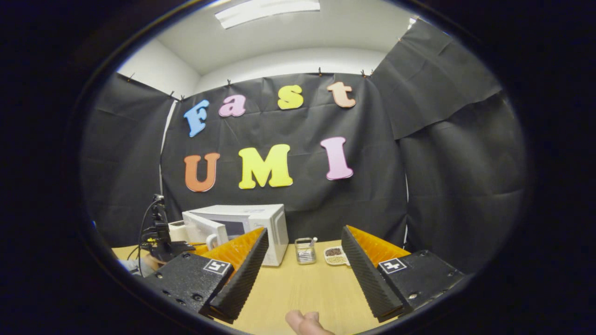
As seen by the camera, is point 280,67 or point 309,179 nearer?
point 309,179

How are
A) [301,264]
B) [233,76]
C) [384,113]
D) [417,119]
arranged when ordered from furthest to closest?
[233,76] > [384,113] > [417,119] > [301,264]

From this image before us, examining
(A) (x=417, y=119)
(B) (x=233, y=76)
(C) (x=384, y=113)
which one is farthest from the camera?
(B) (x=233, y=76)

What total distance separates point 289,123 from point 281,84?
44.7 centimetres

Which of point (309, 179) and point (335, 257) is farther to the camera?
point (309, 179)

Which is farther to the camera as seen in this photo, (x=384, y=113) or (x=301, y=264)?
(x=384, y=113)

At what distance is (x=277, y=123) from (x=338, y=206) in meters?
0.73

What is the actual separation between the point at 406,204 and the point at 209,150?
1470 millimetres

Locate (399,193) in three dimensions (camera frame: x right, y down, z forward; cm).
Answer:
(66.7, 16.8, 82.6)

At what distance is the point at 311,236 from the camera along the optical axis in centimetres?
83.6

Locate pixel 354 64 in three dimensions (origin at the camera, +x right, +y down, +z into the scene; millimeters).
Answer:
(578, -1254, 1101)

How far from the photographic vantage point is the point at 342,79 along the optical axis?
1.00m

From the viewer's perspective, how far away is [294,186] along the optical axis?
90.3 centimetres

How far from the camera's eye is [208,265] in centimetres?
6.1

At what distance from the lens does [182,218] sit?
33.47 inches

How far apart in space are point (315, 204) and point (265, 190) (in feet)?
1.07

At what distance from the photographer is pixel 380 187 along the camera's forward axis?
852 mm

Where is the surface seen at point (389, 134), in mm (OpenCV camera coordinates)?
(634, -293, 882)

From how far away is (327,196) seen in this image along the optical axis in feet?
2.84

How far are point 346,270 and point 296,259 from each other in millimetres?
232

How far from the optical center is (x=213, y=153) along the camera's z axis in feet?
3.12

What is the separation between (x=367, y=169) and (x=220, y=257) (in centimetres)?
95.5

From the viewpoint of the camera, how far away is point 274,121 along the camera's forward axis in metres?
0.98
